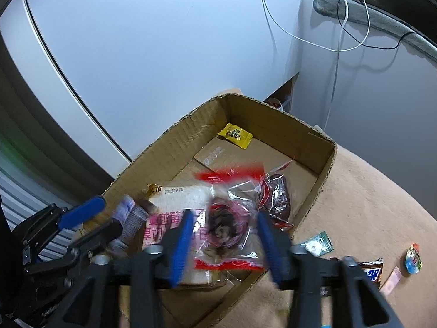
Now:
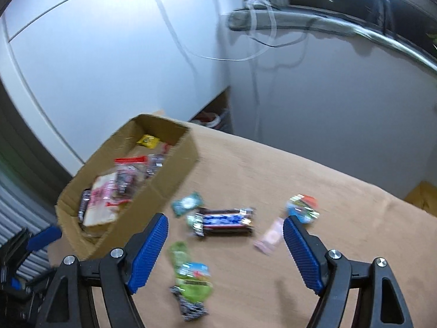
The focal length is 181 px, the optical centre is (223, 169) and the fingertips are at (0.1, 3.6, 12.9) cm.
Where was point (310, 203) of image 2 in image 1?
[418, 252]
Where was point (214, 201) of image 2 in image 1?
[341, 245]
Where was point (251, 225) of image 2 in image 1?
[381, 279]
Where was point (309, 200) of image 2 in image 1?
[417, 248]
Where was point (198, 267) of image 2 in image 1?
out of view
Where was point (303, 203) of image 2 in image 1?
[416, 253]
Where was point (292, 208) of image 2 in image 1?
[410, 259]
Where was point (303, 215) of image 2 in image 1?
[415, 267]
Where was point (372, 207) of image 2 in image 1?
out of view
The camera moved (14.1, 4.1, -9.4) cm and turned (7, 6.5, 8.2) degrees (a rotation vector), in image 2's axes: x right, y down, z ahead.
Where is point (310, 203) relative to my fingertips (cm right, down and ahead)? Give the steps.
Match in image 1: (418, 252)
Lens distortion: too large to triangulate
Estimated depth ≈ 21.7 cm
Right of the camera ≈ 11.5 cm
Down from the camera ≈ 4.5 cm
Offset = (right, down, depth) - fingertips = (11.5, 4.5, 21.7) - (0.1, 3.6, 12.9) = (11.4, 0.9, 8.8) cm
Between the fingers? no
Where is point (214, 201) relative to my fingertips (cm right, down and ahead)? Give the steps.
Match in image 1: (341, 245)
Lens distortion: too large to triangulate
Estimated depth ≈ 25.8 cm
Right of the camera = (x - centre x) × depth / focal length = (214 - 223) × 25.8 / 181 = -1.3 cm
Down from the camera = (y - centre y) × depth / focal length = (201 - 169) × 25.8 / 181 = 4.6 cm
Offset = (right, down, depth) - fingertips = (-1.3, 4.6, 25.8) - (0.1, 3.6, 12.9) = (-1.4, 1.0, 12.9) cm
Between the fingers? no
